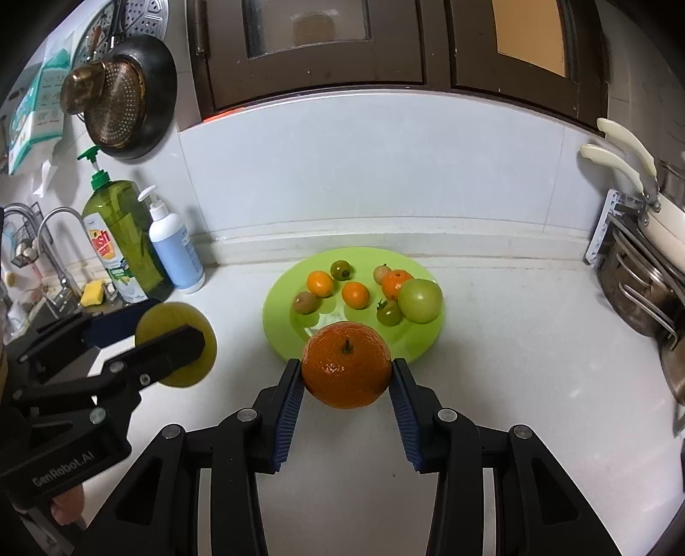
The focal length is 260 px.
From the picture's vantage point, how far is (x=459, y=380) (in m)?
0.24

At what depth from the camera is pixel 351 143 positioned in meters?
0.31

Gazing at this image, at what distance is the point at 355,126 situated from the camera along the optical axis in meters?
0.29

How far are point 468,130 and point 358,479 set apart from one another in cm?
41.6

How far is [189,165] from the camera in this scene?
1.066 feet

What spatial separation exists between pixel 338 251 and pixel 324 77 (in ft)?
0.91

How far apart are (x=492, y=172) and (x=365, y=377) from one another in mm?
360

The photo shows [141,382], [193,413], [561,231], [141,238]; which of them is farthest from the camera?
[561,231]

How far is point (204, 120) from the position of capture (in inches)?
11.99

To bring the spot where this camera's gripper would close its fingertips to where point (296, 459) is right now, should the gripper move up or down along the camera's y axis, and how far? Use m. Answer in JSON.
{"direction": "down", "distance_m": 0.112}

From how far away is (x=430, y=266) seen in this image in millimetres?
385

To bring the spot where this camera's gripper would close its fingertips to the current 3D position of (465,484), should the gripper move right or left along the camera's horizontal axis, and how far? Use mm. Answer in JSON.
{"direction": "right", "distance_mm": 29}

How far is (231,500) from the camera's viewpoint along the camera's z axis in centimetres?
4.4

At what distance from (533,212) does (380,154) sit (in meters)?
0.27

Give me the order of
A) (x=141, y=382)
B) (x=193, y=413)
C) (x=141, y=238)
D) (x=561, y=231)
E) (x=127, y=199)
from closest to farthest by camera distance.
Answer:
(x=141, y=382)
(x=193, y=413)
(x=127, y=199)
(x=141, y=238)
(x=561, y=231)

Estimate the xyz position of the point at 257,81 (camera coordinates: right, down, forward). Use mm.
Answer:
(-137, -329, 291)

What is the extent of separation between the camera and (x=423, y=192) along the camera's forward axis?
34.8 centimetres

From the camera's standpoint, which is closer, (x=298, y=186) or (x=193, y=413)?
(x=193, y=413)

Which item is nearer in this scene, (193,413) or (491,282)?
(193,413)

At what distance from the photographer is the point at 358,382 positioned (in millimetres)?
101

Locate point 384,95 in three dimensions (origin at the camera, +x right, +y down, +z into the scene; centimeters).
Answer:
(4.7, -24.8, 25.9)

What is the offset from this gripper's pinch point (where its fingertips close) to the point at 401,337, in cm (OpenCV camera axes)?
(5.9, 1.0, 15.1)

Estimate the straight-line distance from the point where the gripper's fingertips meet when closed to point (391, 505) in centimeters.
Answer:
14.5

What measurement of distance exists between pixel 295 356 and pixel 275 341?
0.03 m

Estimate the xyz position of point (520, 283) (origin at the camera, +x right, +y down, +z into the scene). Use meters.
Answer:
(0.267, -0.016, 0.341)

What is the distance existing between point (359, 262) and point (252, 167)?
0.21 metres

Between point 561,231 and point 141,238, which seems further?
point 561,231
